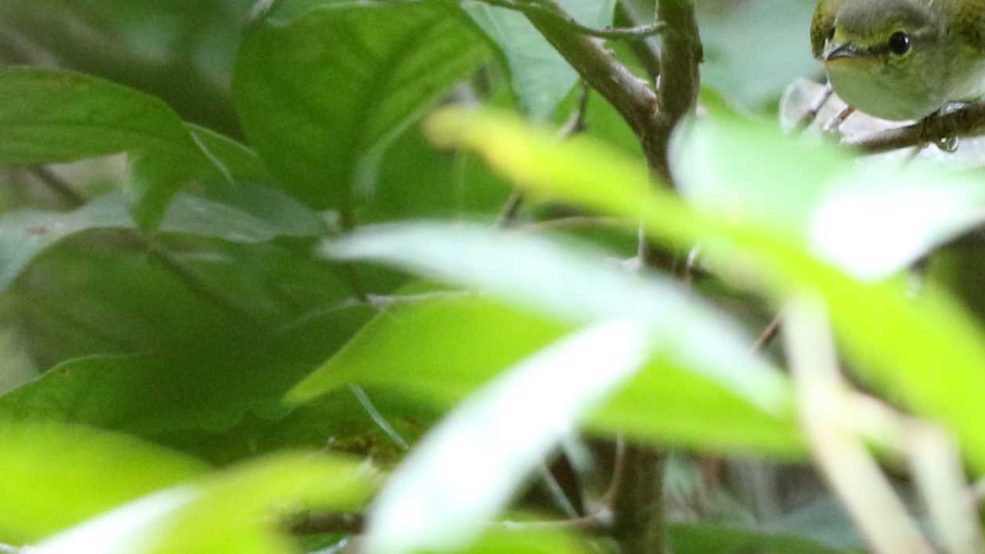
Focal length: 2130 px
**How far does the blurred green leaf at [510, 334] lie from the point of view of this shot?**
32.2cm

